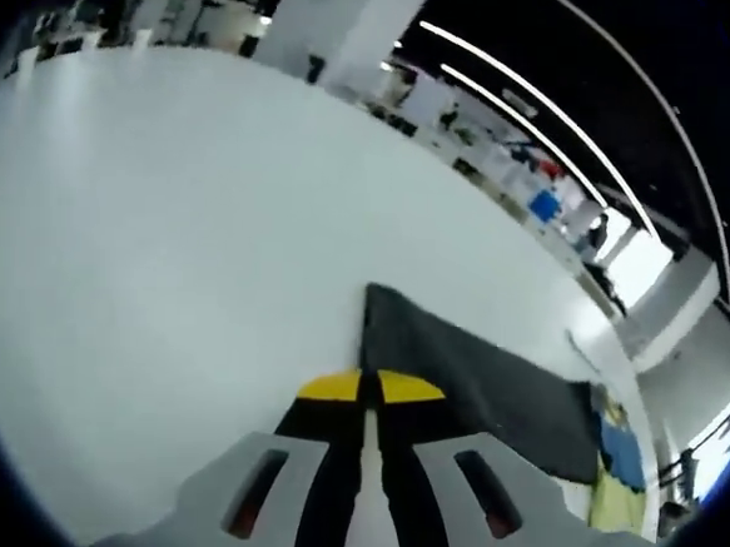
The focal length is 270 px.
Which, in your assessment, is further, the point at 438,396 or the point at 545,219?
the point at 545,219

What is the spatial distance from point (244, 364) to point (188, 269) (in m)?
0.062

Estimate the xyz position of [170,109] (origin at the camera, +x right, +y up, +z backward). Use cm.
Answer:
(-26.2, 21.5, -23.3)

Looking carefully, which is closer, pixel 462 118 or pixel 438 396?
pixel 438 396

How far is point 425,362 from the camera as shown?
16.1 centimetres

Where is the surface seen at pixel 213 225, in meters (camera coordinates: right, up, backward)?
(-0.099, 0.030, -0.152)

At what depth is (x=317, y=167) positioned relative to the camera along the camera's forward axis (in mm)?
295

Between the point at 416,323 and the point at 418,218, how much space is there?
0.187m

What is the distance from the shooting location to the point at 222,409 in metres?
0.087

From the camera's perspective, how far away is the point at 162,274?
11.0 centimetres

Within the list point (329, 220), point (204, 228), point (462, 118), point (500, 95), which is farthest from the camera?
point (462, 118)

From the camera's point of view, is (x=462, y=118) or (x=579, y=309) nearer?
(x=579, y=309)

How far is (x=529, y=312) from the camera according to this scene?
1.039 feet

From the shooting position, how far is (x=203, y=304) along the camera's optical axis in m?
0.115

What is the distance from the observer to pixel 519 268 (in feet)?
1.421

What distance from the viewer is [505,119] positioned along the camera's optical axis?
212.04 inches

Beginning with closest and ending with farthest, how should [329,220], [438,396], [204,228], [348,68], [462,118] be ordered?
[438,396] < [204,228] < [329,220] < [348,68] < [462,118]

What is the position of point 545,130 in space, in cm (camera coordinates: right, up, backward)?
(435.5, 337.5, -463.2)

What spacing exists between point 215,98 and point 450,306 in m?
0.474

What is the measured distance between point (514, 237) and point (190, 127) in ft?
2.313

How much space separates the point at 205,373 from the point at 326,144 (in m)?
0.367

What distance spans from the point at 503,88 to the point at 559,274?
604.5cm

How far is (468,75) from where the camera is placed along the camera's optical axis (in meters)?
4.546
